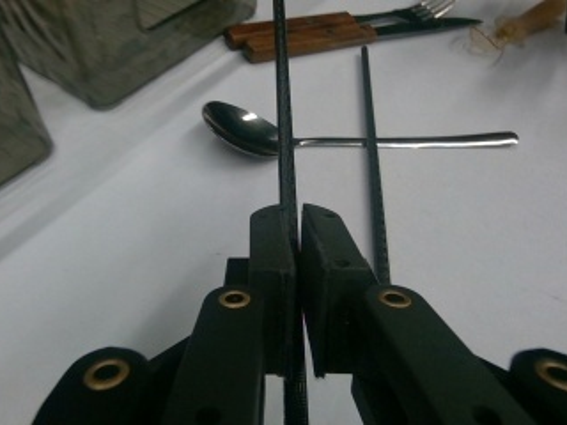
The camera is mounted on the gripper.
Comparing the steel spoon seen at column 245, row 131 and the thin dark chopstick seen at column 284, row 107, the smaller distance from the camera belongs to the thin dark chopstick.
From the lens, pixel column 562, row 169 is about 23.2 cm away.
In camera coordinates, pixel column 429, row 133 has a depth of 23.3 cm.
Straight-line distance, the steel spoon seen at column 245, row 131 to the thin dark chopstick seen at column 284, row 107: 4.7 cm.
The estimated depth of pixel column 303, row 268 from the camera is 9.6 cm.
